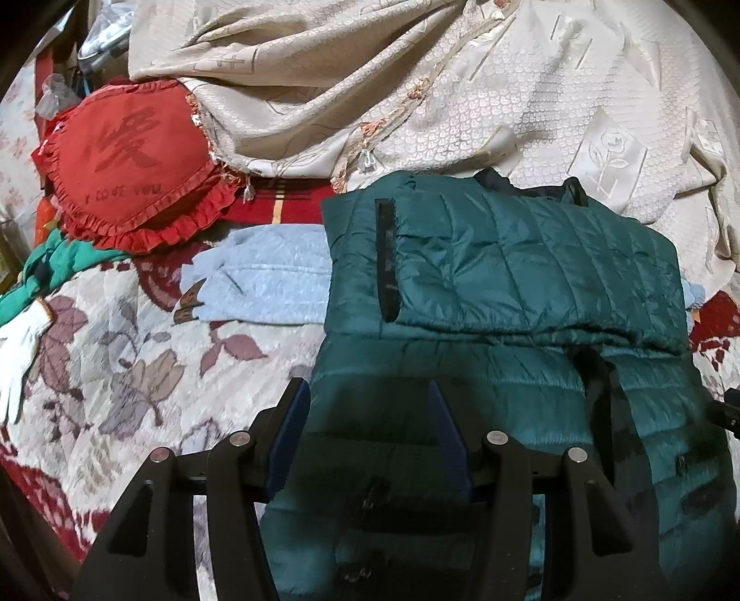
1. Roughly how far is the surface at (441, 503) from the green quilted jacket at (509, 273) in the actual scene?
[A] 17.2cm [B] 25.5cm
[A] 17.2cm
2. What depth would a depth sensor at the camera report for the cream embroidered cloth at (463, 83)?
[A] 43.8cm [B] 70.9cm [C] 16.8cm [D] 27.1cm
[D] 27.1cm
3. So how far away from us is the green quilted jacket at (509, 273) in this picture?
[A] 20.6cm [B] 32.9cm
[A] 20.6cm
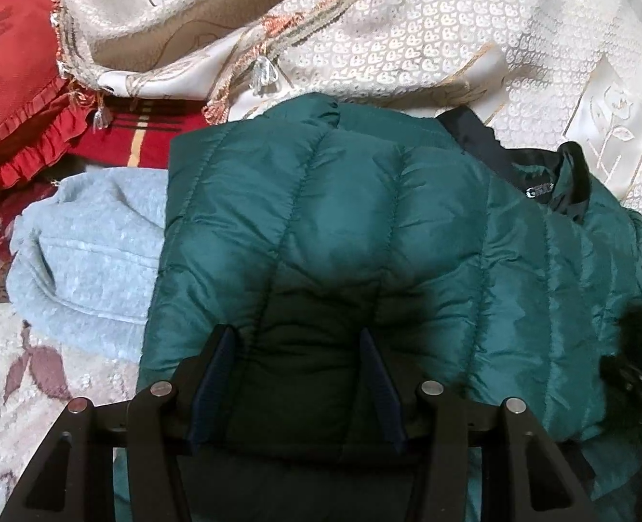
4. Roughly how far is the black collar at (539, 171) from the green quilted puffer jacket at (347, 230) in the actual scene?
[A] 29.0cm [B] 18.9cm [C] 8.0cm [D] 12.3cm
[B] 18.9cm
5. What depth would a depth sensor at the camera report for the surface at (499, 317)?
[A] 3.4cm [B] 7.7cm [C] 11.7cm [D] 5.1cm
[C] 11.7cm
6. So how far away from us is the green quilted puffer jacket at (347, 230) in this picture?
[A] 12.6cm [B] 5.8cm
[A] 12.6cm
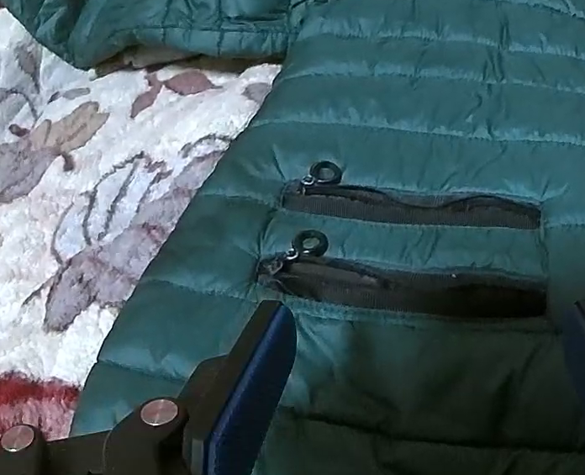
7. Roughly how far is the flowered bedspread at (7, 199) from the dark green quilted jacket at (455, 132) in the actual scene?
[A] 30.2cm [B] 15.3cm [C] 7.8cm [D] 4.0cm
[A] 30.2cm
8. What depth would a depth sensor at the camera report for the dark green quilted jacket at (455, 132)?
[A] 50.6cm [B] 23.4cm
[B] 23.4cm
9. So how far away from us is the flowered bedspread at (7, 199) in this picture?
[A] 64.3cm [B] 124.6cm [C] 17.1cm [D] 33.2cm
[D] 33.2cm
